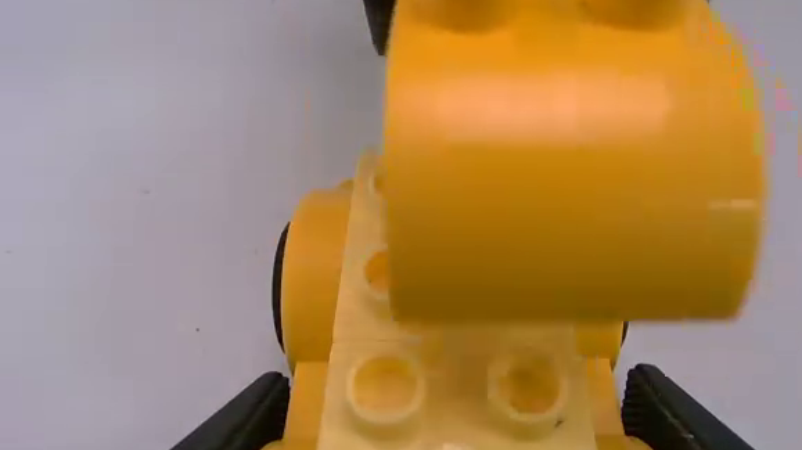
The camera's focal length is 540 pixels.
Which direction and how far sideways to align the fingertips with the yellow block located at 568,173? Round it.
1 centimeter right to line up with the yellow block located at 568,173.

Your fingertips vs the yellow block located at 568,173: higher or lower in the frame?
The fingertips are lower in the frame.

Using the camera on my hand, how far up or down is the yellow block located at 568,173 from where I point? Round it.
Roughly 5 centimeters up.

